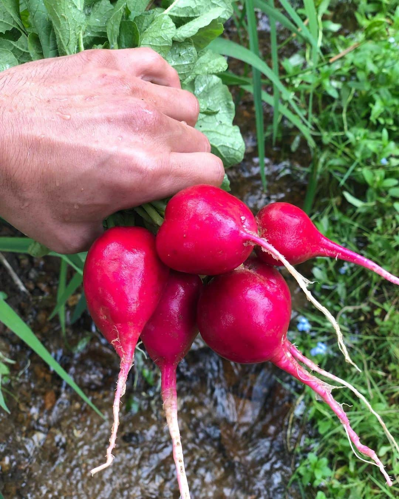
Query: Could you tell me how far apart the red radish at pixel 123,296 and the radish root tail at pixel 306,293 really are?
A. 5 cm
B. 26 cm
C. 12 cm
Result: C
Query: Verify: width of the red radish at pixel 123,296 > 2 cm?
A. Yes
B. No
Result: A
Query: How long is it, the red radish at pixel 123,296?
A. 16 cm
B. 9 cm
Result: A
